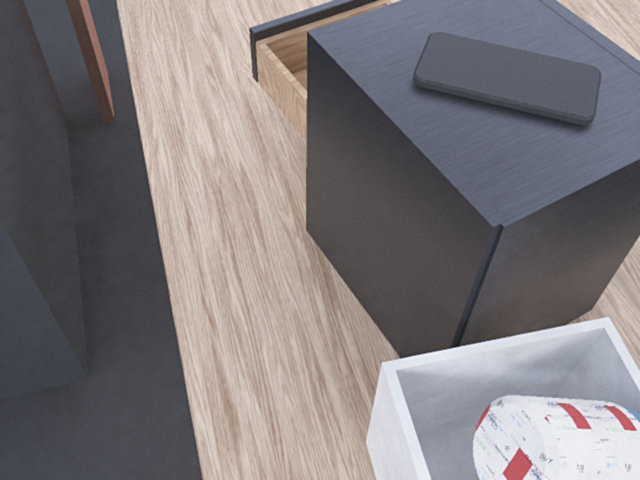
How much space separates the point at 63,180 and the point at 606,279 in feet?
4.261

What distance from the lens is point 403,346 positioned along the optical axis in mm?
713

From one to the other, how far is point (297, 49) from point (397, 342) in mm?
376

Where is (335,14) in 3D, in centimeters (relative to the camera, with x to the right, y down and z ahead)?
(1.9, -27.8, 83.3)

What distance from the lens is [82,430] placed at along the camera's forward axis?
133.9cm

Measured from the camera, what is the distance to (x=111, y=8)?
2206 mm

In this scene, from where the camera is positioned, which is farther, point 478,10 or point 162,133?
point 162,133

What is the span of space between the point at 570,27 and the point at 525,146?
172mm

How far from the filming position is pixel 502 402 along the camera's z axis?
0.480 meters

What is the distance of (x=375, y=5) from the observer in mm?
848

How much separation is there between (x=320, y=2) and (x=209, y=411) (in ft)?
2.420

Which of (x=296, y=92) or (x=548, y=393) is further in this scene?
(x=296, y=92)

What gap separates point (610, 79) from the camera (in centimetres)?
58.0

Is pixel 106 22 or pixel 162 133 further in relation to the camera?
pixel 106 22

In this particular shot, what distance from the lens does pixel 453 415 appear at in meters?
0.649

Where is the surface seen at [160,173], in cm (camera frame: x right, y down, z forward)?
(-21.1, -8.8, 89.3)

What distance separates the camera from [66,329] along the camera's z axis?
1.289 meters
